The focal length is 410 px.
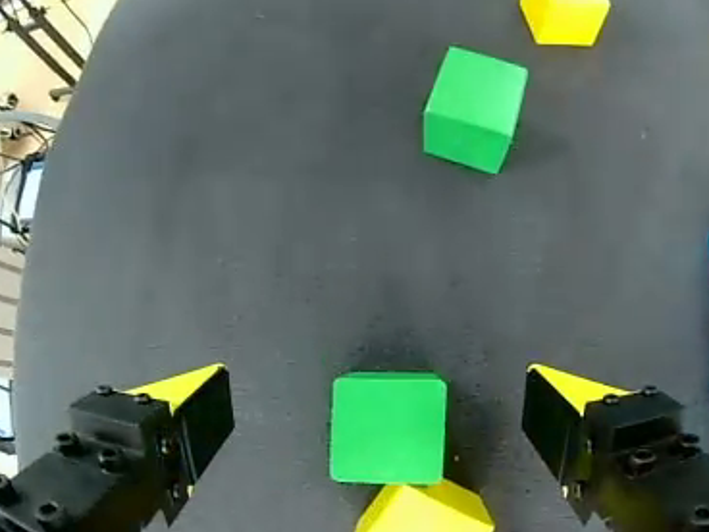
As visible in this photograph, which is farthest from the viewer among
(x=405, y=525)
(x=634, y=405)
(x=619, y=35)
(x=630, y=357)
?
(x=619, y=35)

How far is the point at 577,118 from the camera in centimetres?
14.1

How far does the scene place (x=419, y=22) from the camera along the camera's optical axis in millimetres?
161

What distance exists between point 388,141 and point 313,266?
0.055m

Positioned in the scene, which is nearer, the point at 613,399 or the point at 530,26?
the point at 613,399

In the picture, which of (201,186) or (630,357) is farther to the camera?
(201,186)

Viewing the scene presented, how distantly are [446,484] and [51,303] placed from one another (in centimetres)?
18.7

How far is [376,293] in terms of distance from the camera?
0.454 feet

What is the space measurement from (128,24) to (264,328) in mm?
210

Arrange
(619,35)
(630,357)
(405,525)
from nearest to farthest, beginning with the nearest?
1. (405,525)
2. (630,357)
3. (619,35)

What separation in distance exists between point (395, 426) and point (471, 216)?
0.255 ft

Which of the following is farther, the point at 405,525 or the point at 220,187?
the point at 220,187

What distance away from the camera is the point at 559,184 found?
13.7 centimetres

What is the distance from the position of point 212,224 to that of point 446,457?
0.395 ft

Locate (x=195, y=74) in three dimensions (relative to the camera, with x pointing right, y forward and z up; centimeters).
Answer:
(-8.0, 17.2, 9.1)

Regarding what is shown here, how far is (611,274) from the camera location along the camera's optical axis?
127 mm

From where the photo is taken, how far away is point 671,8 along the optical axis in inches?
5.75

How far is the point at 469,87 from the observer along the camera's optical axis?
0.389 ft

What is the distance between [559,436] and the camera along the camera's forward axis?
77 millimetres

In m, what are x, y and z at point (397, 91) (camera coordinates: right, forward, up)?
(0.017, 0.154, 0.071)

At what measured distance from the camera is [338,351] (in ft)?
0.446

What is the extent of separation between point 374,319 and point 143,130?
0.458 feet

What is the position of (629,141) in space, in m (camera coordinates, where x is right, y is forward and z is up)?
(0.114, 0.136, 0.050)
